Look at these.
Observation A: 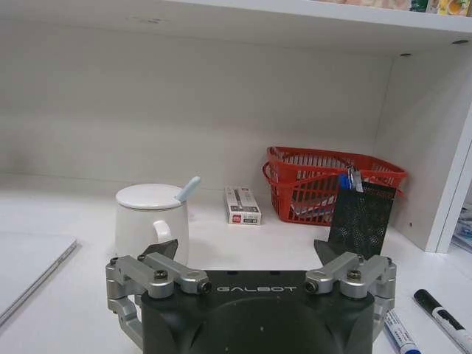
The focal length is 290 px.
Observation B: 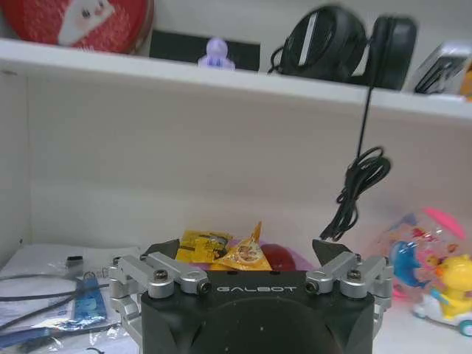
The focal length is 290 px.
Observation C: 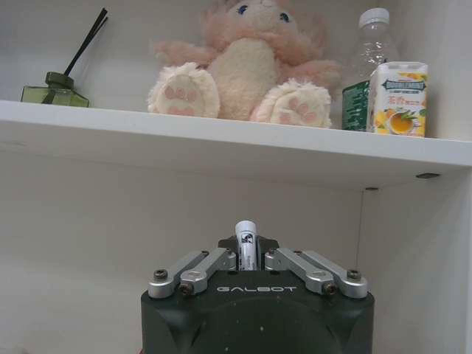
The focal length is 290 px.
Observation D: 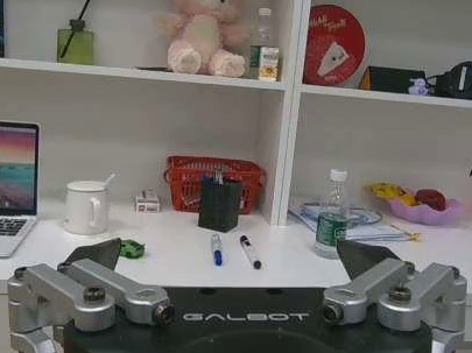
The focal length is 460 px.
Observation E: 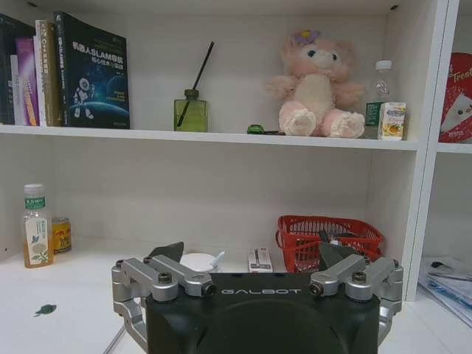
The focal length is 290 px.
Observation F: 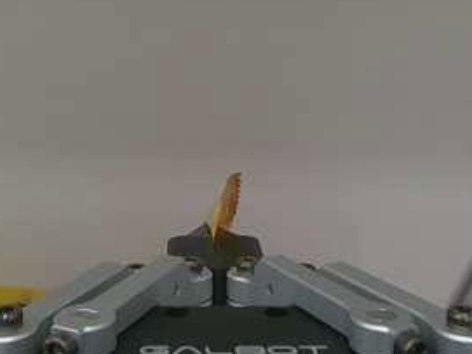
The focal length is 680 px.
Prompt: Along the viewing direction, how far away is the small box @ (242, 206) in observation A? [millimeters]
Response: 517 millimeters

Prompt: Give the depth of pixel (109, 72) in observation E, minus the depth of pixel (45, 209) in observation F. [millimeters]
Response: 299 millimeters

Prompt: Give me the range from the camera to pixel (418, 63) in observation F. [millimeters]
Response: 449 millimeters

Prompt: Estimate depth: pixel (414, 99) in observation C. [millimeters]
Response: 224 millimeters

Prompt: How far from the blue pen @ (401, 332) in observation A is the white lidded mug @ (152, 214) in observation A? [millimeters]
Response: 273 millimeters

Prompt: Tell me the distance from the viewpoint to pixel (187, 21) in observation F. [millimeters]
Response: 423 millimeters

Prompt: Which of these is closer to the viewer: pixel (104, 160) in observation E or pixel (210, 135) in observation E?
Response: pixel (210, 135) in observation E

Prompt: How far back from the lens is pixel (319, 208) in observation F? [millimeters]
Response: 459 millimeters

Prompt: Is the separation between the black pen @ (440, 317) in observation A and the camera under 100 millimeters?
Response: nope

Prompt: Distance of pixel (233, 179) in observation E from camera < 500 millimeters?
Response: nope

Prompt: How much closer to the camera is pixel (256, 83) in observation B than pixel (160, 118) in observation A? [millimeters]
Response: 325 millimeters

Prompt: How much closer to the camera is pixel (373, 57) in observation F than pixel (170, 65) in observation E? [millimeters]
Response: 347 millimeters

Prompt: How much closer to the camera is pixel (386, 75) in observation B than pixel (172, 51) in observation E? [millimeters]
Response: 468 millimeters

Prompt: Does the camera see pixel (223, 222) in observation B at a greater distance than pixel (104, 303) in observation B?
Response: yep

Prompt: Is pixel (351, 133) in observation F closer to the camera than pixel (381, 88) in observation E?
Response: yep

